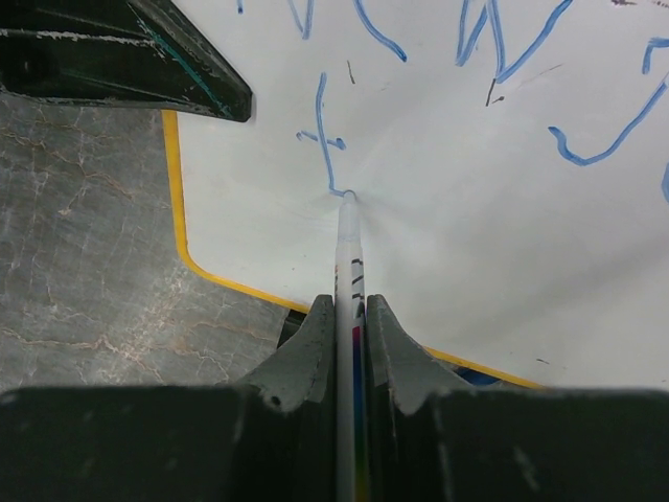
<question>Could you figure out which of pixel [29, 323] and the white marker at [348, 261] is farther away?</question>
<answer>My answer is pixel [29, 323].</answer>
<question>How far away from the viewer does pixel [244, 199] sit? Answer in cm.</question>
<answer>I'd say 20.3 cm.</answer>
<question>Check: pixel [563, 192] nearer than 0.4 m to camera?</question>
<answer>Yes.</answer>
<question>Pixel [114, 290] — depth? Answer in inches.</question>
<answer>11.0 in from the camera.</answer>
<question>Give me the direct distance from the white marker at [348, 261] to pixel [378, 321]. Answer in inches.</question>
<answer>approx 1.6 in</answer>
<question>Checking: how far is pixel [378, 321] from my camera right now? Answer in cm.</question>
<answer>Looks like 11.6 cm.</answer>
